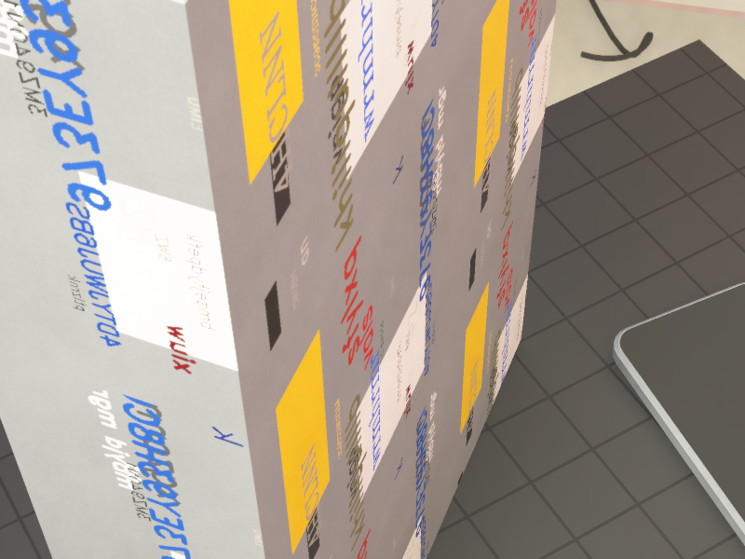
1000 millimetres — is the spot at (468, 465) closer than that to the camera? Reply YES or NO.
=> YES
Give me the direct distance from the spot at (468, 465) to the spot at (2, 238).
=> About 299 millimetres
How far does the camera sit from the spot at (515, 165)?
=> About 450 millimetres
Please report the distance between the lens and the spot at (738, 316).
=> About 559 millimetres
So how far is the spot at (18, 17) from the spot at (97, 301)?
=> About 64 millimetres
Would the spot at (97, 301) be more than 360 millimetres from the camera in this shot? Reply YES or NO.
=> NO
